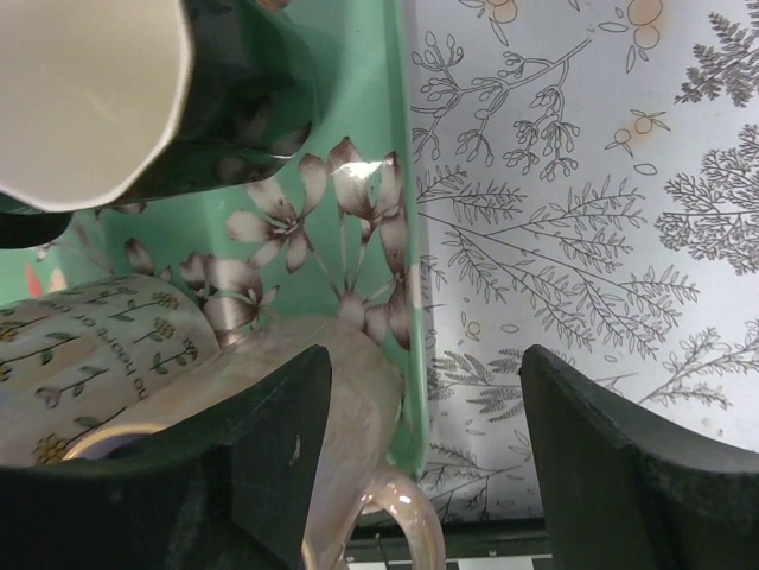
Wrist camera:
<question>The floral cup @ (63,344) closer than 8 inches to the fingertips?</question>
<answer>Yes.</answer>
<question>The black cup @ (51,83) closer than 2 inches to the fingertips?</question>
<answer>No.</answer>
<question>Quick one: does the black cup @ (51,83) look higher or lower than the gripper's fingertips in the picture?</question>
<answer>Higher.</answer>
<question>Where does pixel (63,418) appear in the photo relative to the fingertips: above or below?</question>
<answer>Below.</answer>
